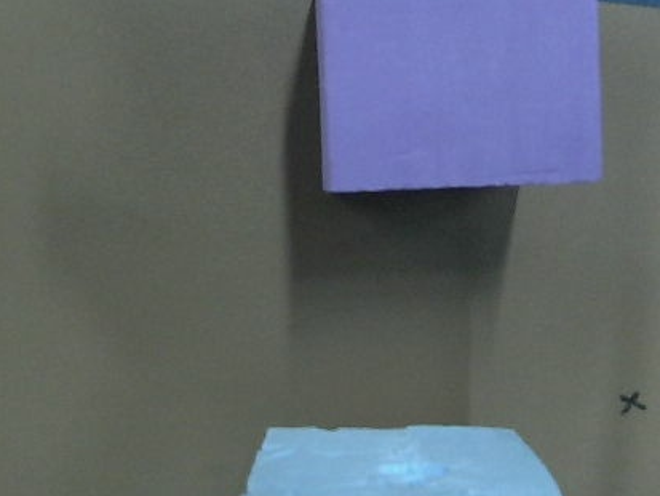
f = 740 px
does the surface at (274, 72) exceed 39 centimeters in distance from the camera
no
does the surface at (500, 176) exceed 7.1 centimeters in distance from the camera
yes
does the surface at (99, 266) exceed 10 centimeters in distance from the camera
yes
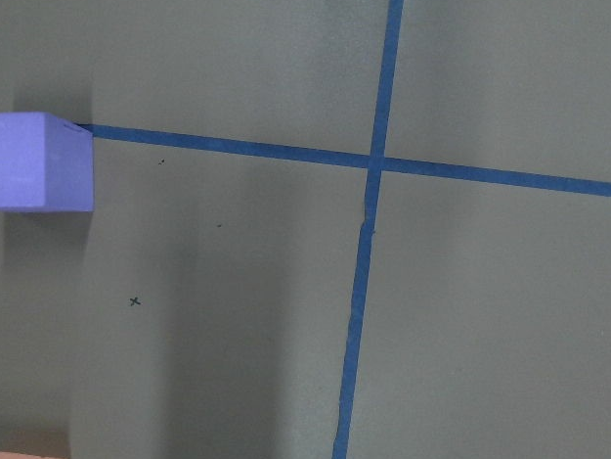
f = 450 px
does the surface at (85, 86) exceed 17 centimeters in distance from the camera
yes
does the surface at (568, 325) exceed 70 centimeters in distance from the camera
no
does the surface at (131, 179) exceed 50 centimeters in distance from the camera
no
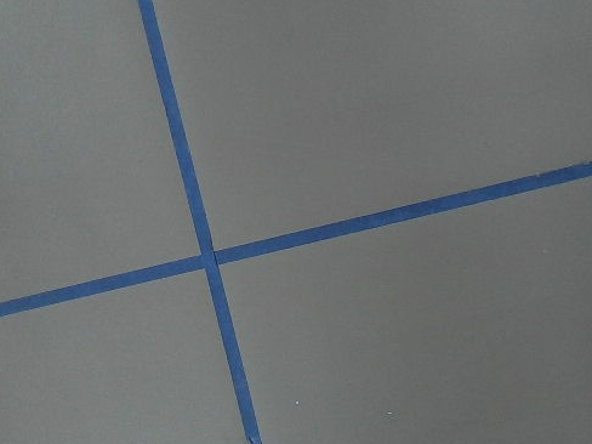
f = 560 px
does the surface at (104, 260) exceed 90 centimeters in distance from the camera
no
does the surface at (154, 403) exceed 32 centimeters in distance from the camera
yes
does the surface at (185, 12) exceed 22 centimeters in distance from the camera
yes
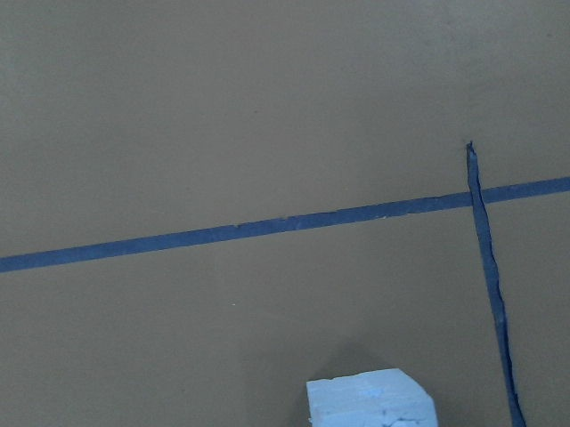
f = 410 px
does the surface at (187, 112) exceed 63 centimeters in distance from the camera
no
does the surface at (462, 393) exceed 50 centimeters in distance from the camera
no
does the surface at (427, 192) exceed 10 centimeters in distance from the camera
yes
